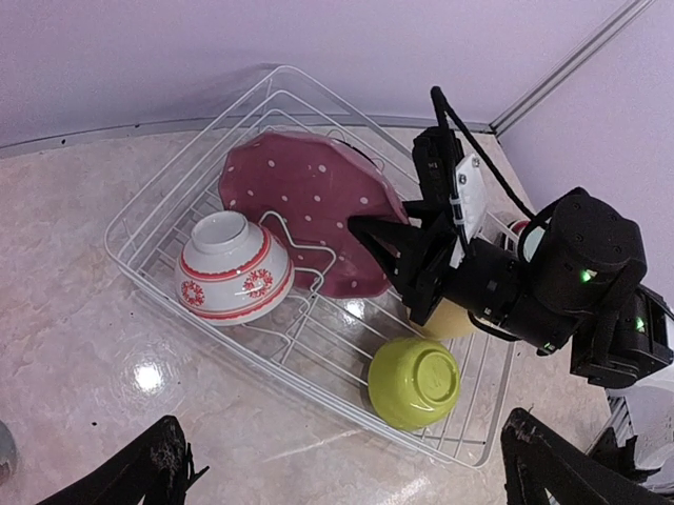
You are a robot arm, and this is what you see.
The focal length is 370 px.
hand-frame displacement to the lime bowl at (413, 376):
Right 3.0 inches; down 7.2 inches; forward 8.1 inches
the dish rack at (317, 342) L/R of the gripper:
Left
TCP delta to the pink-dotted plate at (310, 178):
Left 0.9 inches; up 0.2 inches; forward 9.9 inches
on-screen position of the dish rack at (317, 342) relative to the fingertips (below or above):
Above
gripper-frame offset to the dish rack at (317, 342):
Left 0.9 inches; down 7.2 inches; forward 10.3 inches
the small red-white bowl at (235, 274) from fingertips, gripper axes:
Left 3.2 inches; down 2.0 inches; forward 7.3 inches
